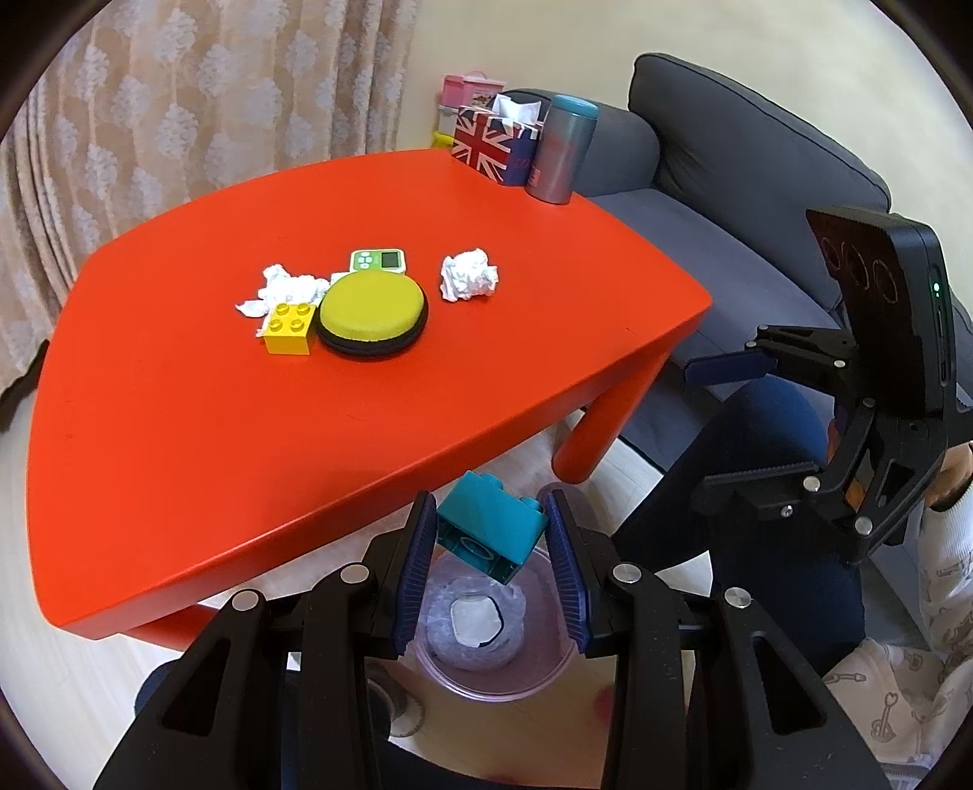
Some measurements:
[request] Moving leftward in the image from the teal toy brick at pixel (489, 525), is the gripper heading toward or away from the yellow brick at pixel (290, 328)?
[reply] toward
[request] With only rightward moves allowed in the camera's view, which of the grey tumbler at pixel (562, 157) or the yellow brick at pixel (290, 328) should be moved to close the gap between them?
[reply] the yellow brick
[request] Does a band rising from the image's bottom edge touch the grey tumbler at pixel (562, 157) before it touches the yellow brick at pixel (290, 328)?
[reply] no
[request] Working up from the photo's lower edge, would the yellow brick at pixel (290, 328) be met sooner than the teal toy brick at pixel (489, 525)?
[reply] no
